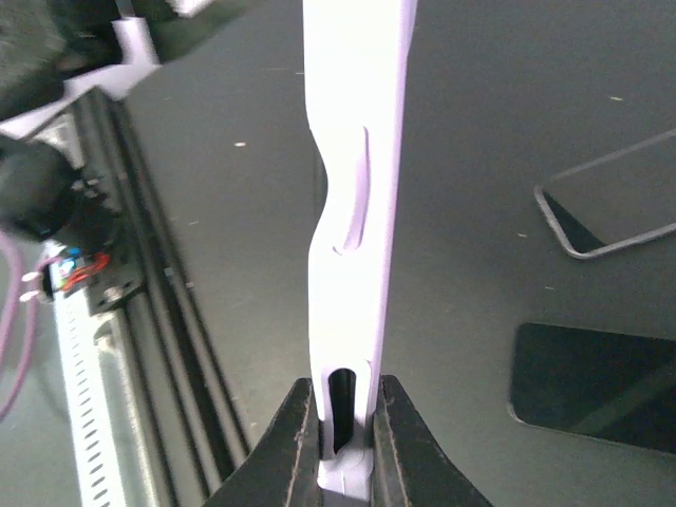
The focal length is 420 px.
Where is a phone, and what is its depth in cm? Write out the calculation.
Position in the image: (587, 382)
Edges: (590, 436), (603, 332)
Size in the image = sqrt((603 - 590)^2 + (436 - 332)^2) = 105 px
Actual size ≈ 6.8 cm
Depth = focal length * actual size / size in the image = 420 * 6.8 / 105 = 27.2 cm
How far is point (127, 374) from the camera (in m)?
0.40
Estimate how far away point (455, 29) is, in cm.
43.8
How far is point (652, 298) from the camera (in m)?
0.28
